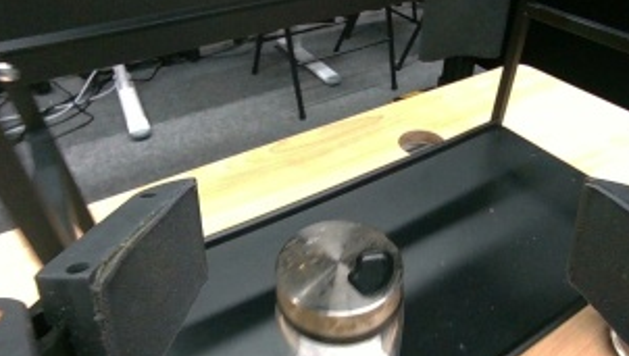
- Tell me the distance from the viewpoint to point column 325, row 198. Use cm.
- About 35.3cm.
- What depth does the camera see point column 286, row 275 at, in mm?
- Approximately 162mm.
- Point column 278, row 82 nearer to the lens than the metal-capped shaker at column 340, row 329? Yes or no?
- no
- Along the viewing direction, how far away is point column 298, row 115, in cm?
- It's 184.5cm away.
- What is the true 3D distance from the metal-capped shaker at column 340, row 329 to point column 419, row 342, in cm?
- Close to 11.6cm.
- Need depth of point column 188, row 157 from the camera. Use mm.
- Depth: 1627mm.
